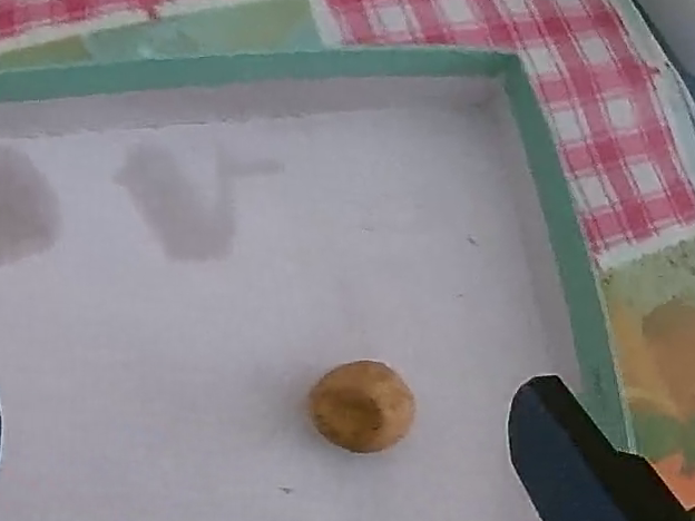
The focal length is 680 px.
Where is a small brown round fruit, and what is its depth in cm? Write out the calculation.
Position in the image: (361, 403)
Edges: (325, 437), (399, 377)
Size in the image = √((399 − 325)² + (437 − 377)²) = 95 px
Real size ≈ 2.4 cm
Distance = focal length × real size ÷ size in the image = 680 × 2.4 ÷ 95 = 17.2 cm
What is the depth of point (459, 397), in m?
0.186
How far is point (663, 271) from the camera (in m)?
0.209
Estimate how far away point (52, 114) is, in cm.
20.7
